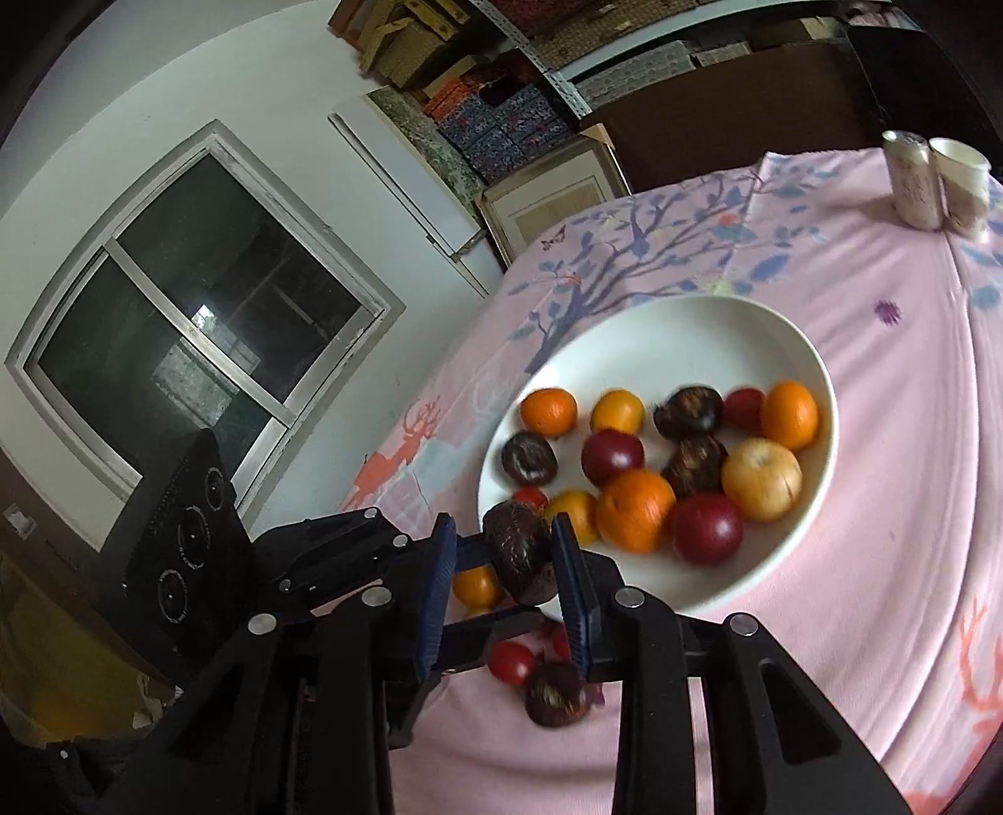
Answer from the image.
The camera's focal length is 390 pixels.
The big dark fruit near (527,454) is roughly 4.4 cm across.
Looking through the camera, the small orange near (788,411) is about 15.8 cm away.
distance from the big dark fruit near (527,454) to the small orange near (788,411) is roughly 18.1 cm
